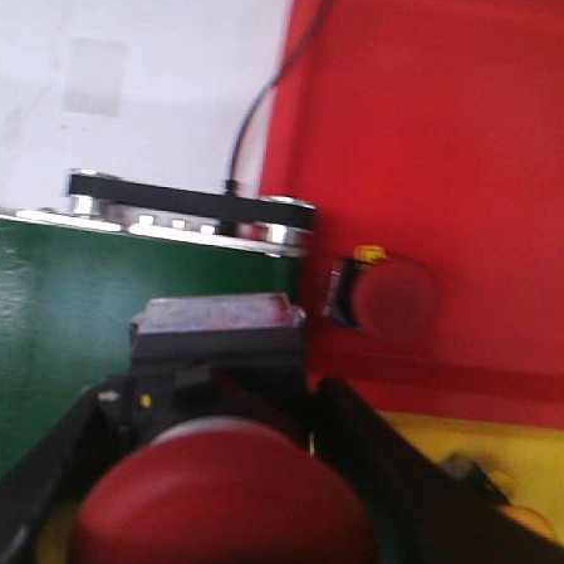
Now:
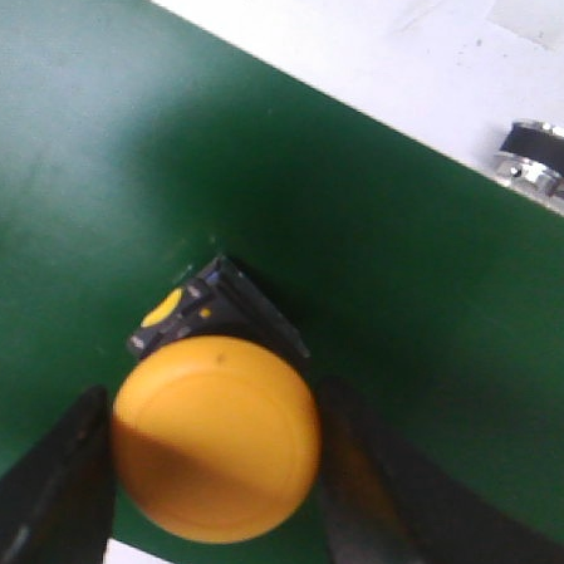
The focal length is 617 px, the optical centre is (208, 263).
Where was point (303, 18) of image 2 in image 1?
out of view
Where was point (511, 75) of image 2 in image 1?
[94, 141]
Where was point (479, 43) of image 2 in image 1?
[63, 127]
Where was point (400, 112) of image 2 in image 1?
[26, 188]
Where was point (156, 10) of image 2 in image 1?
out of view
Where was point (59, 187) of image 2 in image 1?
out of view
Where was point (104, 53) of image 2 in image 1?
out of view
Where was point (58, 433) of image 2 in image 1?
on the gripper
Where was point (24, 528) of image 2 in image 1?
on the gripper
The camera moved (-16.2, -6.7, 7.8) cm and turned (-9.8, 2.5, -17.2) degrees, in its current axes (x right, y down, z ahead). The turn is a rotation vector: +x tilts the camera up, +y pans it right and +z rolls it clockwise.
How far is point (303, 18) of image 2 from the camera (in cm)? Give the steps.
Match in image 1: out of view, so can't triangulate
Depth: about 23.3 cm
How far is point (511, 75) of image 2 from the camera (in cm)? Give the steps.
Match in image 1: (94, 141)
Lens distortion: small
With the camera's turn undone = (94, 141) rotated by (9.8, -2.5, 17.2) degrees = (120, -9)
Disparity in x = 120 - 511 = -391 px
Pixels from centre = 120 - 208 = -88 px
Depth = (focal length * move right - pixels from centre * move ahead) / disparity = (617 * (-16.2) - (-88) * 7.8) / (-391) = (-9995.4 - (-686.4)) / (-391) = -9309 / (-391) = 23.8 cm
